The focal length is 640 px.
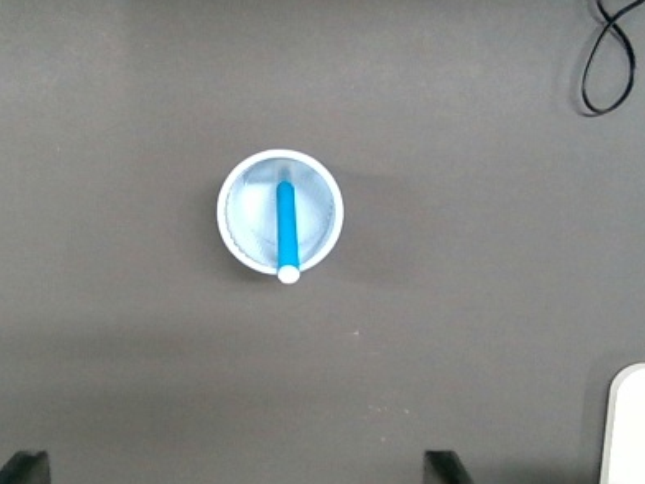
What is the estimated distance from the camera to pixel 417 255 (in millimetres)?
565

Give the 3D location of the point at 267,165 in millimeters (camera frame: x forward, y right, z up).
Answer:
(514, -45, 62)

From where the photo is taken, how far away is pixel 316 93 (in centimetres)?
54.2

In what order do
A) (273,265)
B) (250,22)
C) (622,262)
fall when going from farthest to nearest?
1. (622,262)
2. (250,22)
3. (273,265)

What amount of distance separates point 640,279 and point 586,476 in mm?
188

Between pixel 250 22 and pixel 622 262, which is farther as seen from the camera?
pixel 622 262

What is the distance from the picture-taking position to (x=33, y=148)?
54.1 centimetres

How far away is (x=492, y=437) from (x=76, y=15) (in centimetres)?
52.3

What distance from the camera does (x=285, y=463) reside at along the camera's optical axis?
590mm

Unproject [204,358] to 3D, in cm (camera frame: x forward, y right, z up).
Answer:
(57.3, -10.8, -10.6)

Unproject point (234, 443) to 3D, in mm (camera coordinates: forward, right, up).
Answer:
(585, -82, -188)

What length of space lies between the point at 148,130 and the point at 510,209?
31.9cm

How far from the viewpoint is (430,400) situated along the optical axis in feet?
1.919

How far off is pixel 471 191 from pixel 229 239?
0.223m

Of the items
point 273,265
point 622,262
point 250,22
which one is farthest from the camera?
point 622,262

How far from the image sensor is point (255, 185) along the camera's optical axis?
543 mm

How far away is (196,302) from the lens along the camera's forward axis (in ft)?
1.854

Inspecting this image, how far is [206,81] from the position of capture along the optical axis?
0.538 m

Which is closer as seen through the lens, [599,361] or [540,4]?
[540,4]

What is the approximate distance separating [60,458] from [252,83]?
0.392 m

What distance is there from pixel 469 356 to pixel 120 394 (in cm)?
32.0

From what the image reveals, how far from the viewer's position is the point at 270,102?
542mm
